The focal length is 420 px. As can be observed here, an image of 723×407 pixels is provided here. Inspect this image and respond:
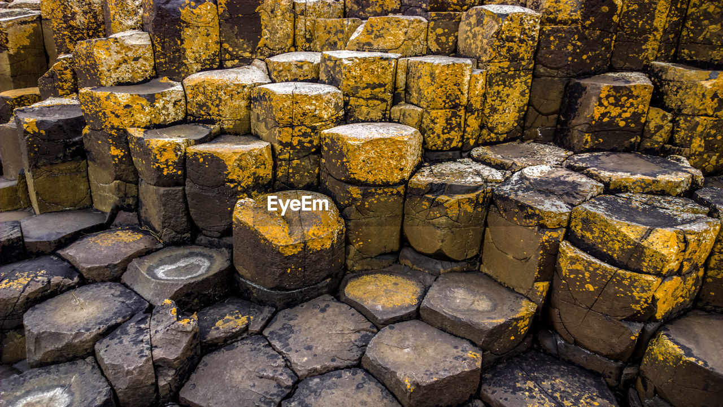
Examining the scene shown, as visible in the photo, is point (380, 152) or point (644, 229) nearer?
point (644, 229)

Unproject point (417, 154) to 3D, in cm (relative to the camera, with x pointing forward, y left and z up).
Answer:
(393, -52, 46)

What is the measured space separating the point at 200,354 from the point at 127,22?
3.46m

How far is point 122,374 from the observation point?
115 inches

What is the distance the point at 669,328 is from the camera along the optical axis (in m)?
3.12

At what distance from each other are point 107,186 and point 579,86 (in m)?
4.77

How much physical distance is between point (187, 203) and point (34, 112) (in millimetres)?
2040

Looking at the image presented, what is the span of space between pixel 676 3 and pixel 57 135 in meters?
6.08

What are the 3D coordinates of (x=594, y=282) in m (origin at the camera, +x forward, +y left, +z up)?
(3.15, -1.73, -0.59)

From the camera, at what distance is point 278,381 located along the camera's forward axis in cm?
315

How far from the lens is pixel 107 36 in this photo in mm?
4758

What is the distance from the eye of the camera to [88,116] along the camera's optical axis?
406 centimetres

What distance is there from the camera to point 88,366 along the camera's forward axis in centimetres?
309

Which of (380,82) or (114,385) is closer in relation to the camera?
(114,385)

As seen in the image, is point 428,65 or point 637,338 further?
point 428,65

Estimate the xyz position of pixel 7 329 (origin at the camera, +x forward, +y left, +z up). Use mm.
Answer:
(3527, 2951, -1053)

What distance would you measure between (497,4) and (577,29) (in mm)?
825

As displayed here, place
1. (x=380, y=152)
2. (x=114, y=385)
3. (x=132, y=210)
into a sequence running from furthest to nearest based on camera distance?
(x=132, y=210) > (x=380, y=152) > (x=114, y=385)

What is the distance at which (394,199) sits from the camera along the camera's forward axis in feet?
12.7

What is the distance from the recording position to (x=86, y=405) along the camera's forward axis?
9.27 ft

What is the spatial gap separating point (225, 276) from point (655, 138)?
4.15 meters

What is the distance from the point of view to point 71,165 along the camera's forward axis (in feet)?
14.5

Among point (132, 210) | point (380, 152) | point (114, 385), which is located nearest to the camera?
point (114, 385)
